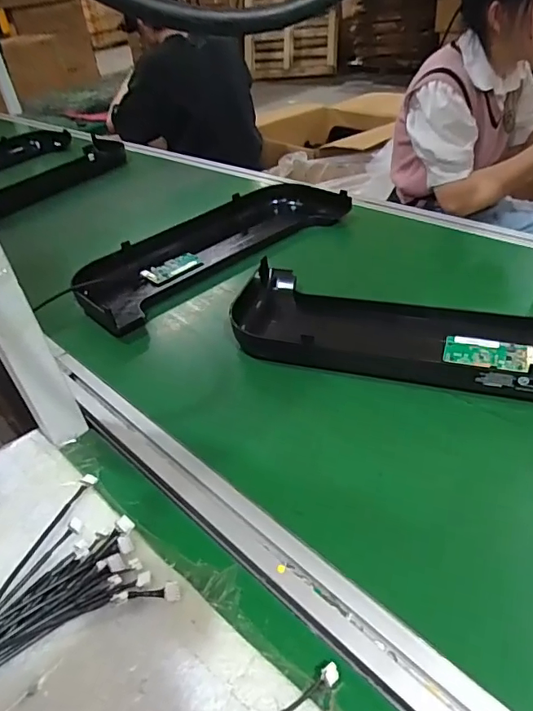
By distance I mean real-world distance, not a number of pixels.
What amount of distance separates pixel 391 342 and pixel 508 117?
94.4 cm

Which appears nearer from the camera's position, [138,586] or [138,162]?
[138,586]

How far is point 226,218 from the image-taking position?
0.96m

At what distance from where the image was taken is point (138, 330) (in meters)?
0.73

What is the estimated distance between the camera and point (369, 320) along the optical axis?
67.6 centimetres

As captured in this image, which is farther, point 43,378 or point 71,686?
point 43,378

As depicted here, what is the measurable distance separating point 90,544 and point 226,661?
0.518ft

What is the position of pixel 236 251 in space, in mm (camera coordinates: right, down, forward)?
(-52, -183, 890)

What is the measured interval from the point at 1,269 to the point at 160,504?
258 mm

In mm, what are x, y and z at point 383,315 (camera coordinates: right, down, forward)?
(158, -53, 682)

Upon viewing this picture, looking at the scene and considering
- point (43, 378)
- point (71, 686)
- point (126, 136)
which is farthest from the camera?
point (126, 136)

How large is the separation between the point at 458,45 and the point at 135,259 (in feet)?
2.75

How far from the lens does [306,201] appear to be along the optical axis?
96.6 cm

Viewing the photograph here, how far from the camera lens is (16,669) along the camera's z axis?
1.230 ft

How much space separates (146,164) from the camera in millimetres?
1413

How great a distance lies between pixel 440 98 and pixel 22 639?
1172 millimetres

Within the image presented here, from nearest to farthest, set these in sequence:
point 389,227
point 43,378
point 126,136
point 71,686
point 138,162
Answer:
point 71,686 < point 43,378 < point 389,227 < point 138,162 < point 126,136

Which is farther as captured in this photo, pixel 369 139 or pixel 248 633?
pixel 369 139

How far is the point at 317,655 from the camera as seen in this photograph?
36.4 centimetres

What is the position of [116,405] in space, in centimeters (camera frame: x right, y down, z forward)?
(-18.2, 6.1, 61.1)

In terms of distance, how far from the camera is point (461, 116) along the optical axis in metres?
1.07

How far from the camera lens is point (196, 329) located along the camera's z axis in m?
0.74

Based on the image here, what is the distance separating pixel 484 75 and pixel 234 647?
1185 millimetres
